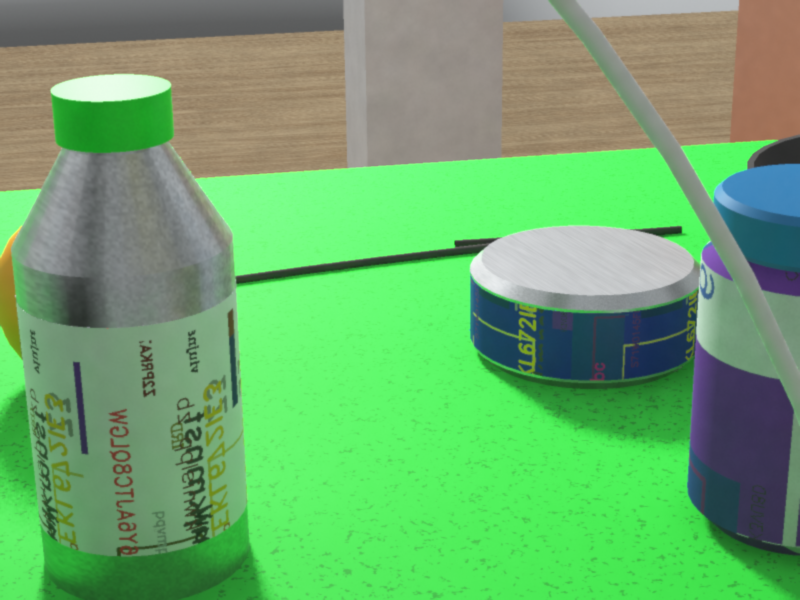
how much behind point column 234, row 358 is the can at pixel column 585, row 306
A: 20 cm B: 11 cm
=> B: 11 cm
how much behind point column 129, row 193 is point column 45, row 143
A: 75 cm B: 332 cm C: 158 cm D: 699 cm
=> B: 332 cm
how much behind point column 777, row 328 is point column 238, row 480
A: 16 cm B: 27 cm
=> A: 16 cm
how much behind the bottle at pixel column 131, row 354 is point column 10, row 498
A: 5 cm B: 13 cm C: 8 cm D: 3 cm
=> C: 8 cm
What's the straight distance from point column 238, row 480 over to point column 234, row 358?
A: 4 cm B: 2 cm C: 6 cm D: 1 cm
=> A: 4 cm
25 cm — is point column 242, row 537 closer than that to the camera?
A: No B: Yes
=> A: No
